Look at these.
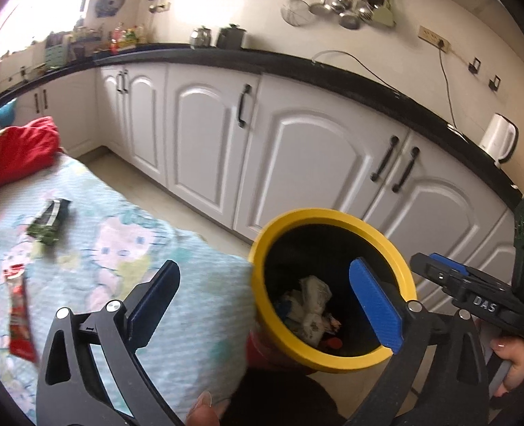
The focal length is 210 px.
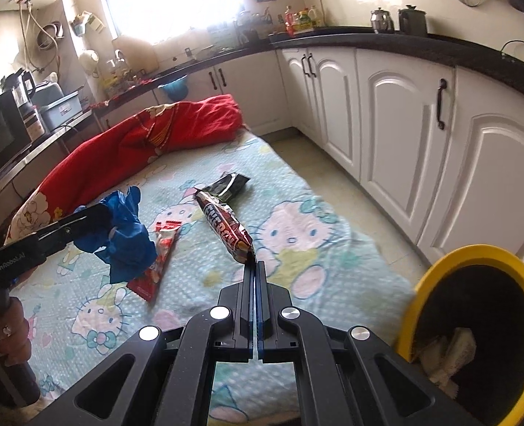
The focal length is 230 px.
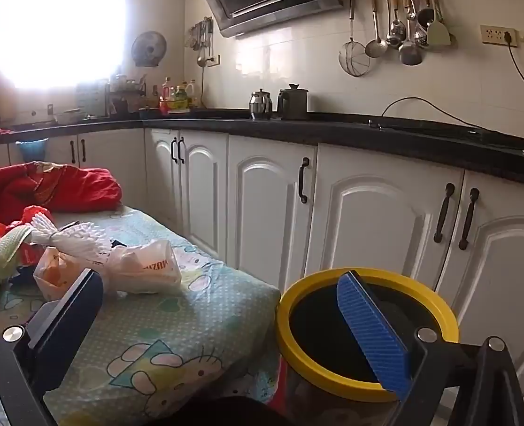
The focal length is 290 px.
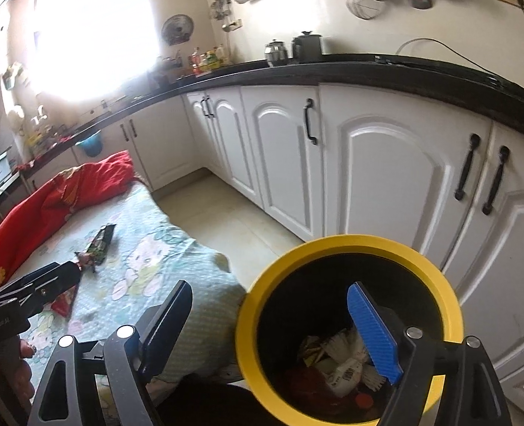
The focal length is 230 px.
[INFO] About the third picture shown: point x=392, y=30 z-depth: 93 cm
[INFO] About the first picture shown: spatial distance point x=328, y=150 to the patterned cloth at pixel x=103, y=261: 50 cm
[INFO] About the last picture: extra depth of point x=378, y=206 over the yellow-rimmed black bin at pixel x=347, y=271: 17 cm
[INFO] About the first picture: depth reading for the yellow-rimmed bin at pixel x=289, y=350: 18 cm
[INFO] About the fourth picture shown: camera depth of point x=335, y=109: 47 cm
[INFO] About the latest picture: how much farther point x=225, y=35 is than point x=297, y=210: 67 cm
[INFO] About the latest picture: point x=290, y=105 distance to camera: 60 cm
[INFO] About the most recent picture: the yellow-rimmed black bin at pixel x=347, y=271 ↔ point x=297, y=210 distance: 52 cm
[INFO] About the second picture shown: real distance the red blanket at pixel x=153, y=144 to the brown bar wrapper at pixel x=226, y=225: 43 cm
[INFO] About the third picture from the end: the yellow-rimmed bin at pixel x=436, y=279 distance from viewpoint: 19 cm
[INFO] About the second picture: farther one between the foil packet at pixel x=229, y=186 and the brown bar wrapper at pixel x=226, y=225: The foil packet
